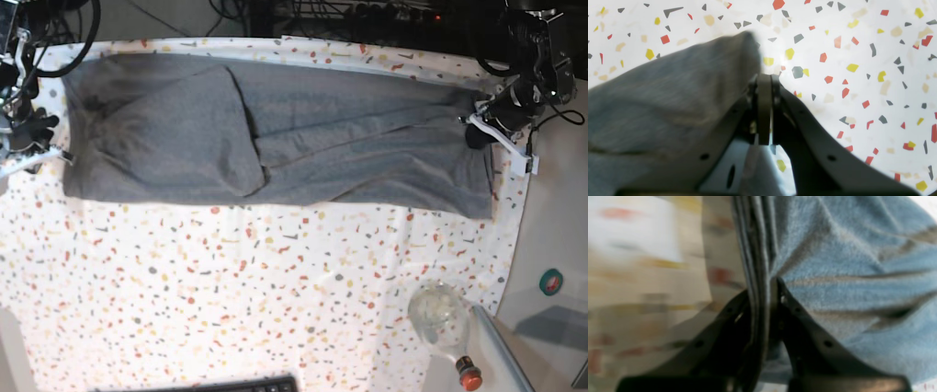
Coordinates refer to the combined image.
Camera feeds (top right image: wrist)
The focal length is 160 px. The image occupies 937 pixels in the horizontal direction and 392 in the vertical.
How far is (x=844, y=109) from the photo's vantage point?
17.9cm

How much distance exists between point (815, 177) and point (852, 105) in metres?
0.146

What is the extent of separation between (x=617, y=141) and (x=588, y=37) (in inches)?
5.35

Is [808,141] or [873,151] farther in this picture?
[873,151]

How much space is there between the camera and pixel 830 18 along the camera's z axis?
182 millimetres

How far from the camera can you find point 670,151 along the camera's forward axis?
18.2 centimetres

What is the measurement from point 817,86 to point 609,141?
245 millimetres

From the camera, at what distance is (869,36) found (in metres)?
0.178

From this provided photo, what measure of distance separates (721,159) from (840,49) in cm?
17.8

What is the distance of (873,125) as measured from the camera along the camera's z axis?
17.7cm

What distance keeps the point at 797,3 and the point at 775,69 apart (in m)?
0.080

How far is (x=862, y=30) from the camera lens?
179 mm

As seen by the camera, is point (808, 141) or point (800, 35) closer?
point (808, 141)

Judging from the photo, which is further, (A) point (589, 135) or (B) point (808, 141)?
(A) point (589, 135)

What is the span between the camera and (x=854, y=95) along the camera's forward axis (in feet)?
0.587

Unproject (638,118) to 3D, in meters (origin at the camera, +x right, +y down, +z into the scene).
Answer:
(-0.139, 0.023, 0.183)

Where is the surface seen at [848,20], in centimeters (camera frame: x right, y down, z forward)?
(9.7, -8.8, 18.0)

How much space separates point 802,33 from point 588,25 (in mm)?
263

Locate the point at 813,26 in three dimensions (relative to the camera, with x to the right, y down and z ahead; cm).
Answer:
(5.8, -8.2, 18.3)

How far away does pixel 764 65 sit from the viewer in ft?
0.609

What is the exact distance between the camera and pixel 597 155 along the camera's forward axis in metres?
0.186
